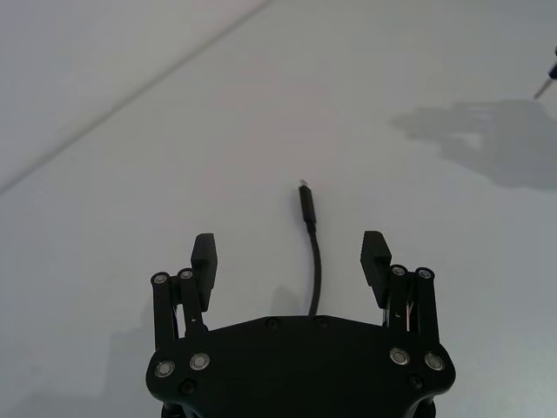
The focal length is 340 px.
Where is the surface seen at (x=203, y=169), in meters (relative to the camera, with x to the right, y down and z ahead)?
(-0.066, -0.037, 0.306)

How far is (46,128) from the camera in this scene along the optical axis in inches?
12.89

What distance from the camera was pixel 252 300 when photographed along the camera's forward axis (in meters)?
0.23

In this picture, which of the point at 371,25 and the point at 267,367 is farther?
the point at 371,25

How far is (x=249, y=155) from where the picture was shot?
309 mm

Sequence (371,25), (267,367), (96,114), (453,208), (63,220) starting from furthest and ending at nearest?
(371,25), (96,114), (63,220), (453,208), (267,367)

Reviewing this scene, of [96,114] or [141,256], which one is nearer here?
[141,256]

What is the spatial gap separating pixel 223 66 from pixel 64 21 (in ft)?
0.52

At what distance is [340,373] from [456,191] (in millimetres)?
217

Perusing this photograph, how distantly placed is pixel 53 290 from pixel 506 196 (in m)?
0.35

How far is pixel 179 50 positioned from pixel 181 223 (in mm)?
251

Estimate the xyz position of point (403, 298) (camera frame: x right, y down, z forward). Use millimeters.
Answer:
(50, 35, 135)

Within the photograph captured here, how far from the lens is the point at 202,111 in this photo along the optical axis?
1.154 feet

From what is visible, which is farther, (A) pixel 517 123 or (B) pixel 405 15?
(B) pixel 405 15

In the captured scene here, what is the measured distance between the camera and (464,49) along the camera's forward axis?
14.26 inches

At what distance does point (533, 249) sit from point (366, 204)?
0.377ft

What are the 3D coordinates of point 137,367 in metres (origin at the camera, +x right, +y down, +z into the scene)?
(-0.090, 0.101, 0.218)

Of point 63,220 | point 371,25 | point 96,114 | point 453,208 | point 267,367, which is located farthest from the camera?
point 371,25

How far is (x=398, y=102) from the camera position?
32.4 cm

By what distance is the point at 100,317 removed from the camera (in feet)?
0.79

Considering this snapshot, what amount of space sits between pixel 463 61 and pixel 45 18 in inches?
15.48

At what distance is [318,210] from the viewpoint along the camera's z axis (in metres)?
0.27

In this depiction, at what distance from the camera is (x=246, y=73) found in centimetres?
38.3
